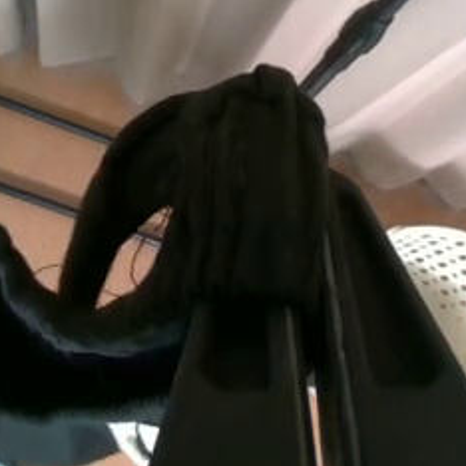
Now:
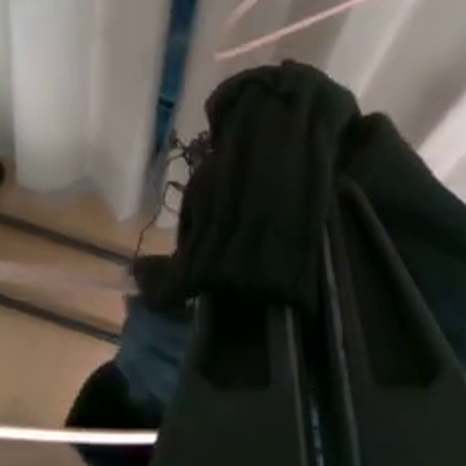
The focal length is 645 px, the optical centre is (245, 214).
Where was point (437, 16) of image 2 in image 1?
out of view
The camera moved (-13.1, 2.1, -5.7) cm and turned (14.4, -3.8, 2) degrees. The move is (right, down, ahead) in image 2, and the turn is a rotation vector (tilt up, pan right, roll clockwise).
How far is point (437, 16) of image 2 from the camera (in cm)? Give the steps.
Match in image 1: out of view, so can't triangulate
Depth by eye: about 75.6 cm
